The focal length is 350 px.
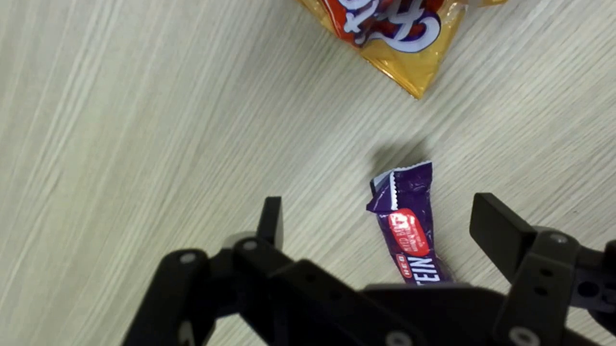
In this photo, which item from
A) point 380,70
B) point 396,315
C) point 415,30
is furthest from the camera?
point 380,70

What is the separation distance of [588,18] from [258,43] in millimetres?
193

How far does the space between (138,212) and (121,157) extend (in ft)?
0.168

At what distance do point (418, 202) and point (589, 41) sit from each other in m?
0.132

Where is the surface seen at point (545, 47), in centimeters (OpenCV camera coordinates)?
(13.7, -7.3, 20.5)

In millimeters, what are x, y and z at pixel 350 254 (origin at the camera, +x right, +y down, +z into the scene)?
(32, 66, 286)

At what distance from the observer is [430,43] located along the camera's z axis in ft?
0.629

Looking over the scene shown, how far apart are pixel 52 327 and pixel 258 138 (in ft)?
1.138

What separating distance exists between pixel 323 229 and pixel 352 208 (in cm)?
3.1

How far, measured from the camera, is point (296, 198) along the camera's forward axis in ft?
0.900

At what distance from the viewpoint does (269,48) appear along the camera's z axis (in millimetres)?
234

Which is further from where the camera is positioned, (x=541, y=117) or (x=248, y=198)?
(x=248, y=198)

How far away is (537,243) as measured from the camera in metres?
0.118

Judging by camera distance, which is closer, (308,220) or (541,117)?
(541,117)

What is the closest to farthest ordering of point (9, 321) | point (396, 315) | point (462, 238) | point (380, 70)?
point (396, 315), point (380, 70), point (462, 238), point (9, 321)

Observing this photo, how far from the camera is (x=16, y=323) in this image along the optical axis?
404 millimetres

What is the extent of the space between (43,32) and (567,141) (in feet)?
1.215

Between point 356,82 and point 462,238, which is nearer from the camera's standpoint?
point 356,82

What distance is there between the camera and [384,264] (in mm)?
283

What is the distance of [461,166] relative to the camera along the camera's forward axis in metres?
0.242

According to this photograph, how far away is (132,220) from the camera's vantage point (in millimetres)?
315

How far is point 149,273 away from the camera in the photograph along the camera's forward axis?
335 mm

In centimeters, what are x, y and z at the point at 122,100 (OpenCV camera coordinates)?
(-14.3, -5.6, 27.0)
